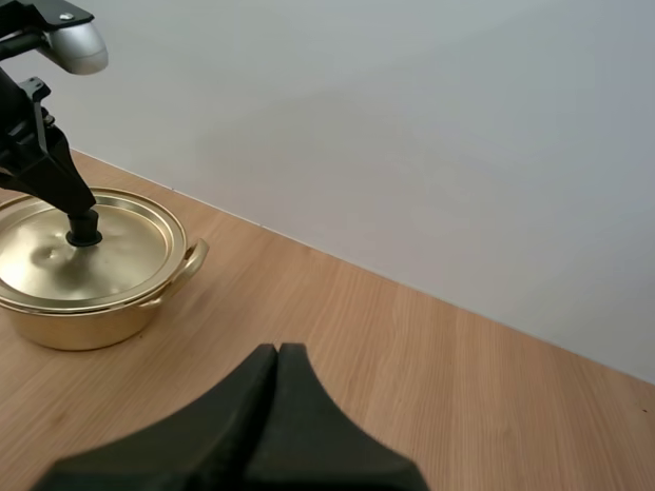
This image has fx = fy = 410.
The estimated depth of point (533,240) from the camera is 466 millimeters.
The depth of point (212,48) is 455 millimeters.
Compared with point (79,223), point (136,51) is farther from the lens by 145 millimeters.
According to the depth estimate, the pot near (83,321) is 316 millimeters from the camera.
